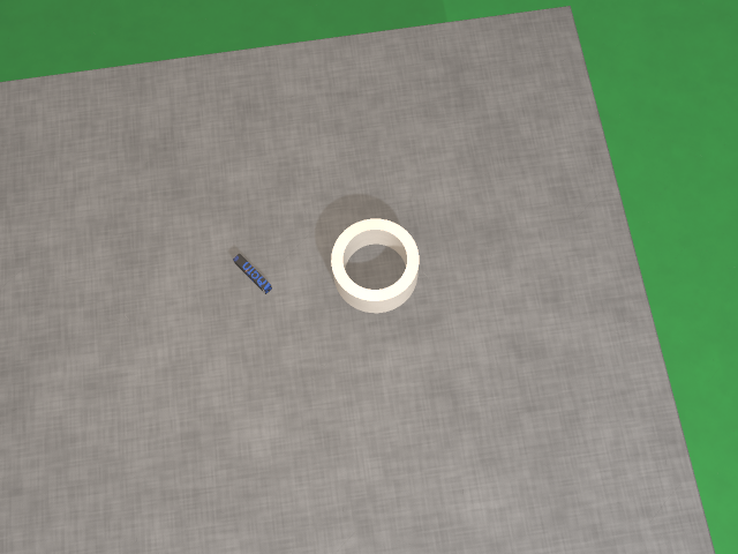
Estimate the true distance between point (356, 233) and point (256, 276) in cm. 13
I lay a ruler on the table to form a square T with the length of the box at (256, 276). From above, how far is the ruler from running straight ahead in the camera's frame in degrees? 45
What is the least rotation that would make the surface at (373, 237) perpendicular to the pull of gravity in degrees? 90
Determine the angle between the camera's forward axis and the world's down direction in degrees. 19
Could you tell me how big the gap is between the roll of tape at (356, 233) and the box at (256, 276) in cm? 8
